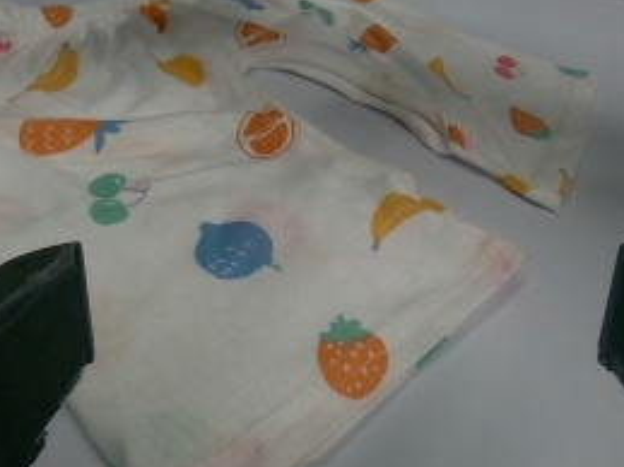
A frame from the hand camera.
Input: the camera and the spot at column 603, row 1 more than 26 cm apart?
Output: Yes
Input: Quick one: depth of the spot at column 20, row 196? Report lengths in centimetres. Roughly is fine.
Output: Somewhere near 19 cm.
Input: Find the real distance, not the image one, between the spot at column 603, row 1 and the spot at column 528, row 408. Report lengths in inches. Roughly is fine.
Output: It's about 17 in.
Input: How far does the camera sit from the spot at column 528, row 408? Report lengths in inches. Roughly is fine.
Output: The camera is 7 in from the spot at column 528, row 408.
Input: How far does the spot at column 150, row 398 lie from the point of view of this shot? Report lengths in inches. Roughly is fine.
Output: That's 6 in.
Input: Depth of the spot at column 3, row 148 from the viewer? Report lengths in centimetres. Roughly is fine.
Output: Roughly 21 cm from the viewpoint.
